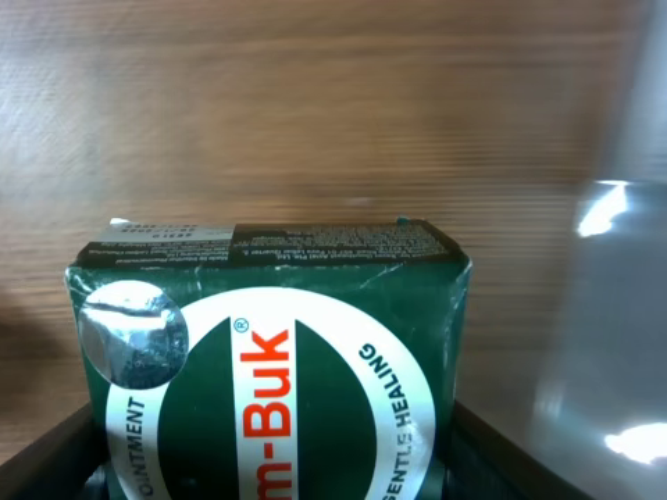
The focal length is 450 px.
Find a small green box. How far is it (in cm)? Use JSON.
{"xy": [273, 331], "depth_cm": 6.8}
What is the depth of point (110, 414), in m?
0.073
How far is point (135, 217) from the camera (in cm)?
17.5
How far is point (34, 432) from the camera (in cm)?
19.6
